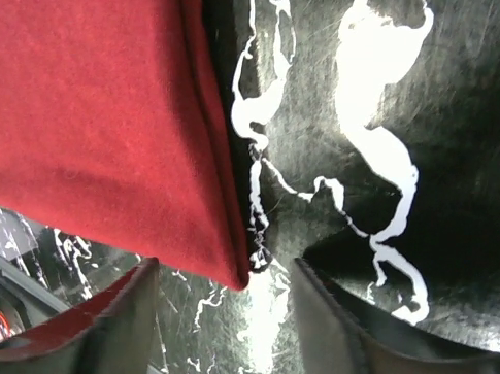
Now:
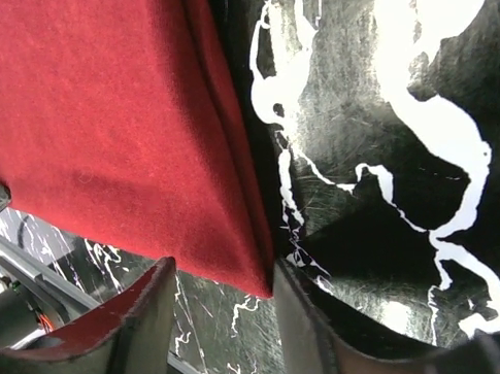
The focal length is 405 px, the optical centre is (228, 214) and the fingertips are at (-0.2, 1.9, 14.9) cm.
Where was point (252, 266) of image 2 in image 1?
[226, 260]
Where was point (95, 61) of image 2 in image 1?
[94, 66]
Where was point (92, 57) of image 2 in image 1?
[91, 62]
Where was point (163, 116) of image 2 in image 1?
[155, 120]
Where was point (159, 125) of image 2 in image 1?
[150, 127]
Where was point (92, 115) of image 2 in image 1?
[83, 116]
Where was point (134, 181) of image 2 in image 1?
[120, 179]
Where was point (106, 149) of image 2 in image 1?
[94, 148]
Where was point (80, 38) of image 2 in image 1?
[82, 45]
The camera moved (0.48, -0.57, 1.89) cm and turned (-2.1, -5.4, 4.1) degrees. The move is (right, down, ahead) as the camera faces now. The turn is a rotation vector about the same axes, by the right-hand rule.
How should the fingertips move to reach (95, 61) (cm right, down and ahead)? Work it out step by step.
Match in image 1: (94, 66)
Lens distortion: small
Corrected for the turn = (94, 66) rotated by (2.1, 5.4, -4.1) degrees = (123, 62)
Disparity in x = 123 − 95 = 28 px
Pixels from centre = 123 − 228 = -105 px
Depth = (focal length × move right − pixels from centre × move ahead) / disparity = (405 × 0.48 − (-105) × 1.89) / 28 = (194.4 − (-198.45)) / 28 = 392.85 / 28 = 14.0 cm
Right of the camera ≈ -4.7 cm
Down from the camera ≈ -5.4 cm
From the fingertips = (right, down, depth) − fingertips = (-4.7, -5.4, 14.0) − (-0.2, 1.9, 14.9) = (-4.5, -7.3, -0.9) cm
Between the fingers? no
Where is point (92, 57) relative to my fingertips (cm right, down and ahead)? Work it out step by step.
Match in image 1: (91, 62)
Lens distortion: small
Corrected for the turn = (91, 62) rotated by (2.1, 5.4, -4.1) degrees = (120, 58)
Disparity in x = 120 − 92 = 28 px
Pixels from centre = 120 − 228 = -108 px
Depth = (focal length × move right − pixels from centre × move ahead) / disparity = (405 × 0.48 − (-108) × 1.89) / 28 = (194.4 − (-204.12)) / 28 = 398.52 / 28 = 14.2 cm
Right of the camera = (x − centre x) × depth / focal length = (92 − 228) × 14.2 / 405 = -4.8 cm
Down from the camera = (y − centre y) × depth / focal length = (57 − 214) × 14.2 / 405 = -5.5 cm
From the fingertips = (right, down, depth) − fingertips = (-4.8, -5.5, 14.2) − (-0.2, 1.9, 14.9) = (-4.6, -7.4, -0.7) cm
Between the fingers? no
